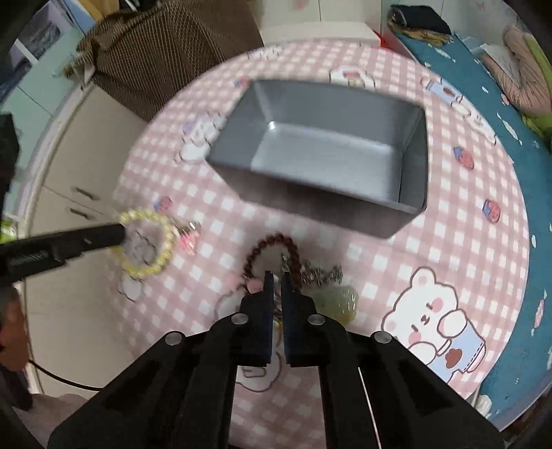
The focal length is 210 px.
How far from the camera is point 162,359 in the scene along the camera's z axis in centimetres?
5.3

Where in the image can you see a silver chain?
(320, 272)

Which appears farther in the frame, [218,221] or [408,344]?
[218,221]

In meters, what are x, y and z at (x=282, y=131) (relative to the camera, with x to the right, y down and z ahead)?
(0.007, -0.097, 0.207)

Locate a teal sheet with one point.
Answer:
(515, 115)

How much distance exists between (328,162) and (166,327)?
0.226m

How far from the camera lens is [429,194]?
15.9cm

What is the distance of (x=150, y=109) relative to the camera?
69.1cm

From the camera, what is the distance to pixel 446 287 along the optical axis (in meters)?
0.133

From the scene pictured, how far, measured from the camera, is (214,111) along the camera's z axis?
244 mm

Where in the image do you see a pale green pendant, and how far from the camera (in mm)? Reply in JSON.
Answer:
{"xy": [333, 298], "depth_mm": 154}

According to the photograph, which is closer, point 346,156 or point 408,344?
point 408,344

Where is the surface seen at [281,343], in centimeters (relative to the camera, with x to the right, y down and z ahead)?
(0.5, 9.6, 15.4)

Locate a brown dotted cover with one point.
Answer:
(165,55)

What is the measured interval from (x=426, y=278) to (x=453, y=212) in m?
0.069

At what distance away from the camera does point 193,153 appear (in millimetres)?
229

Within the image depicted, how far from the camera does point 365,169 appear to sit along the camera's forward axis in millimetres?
177

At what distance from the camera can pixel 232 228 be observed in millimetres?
191

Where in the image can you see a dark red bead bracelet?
(272, 247)

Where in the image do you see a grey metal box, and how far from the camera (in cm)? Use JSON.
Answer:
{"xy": [410, 162], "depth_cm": 14.1}

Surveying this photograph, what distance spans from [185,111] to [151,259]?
0.212 meters

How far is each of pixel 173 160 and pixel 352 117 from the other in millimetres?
207
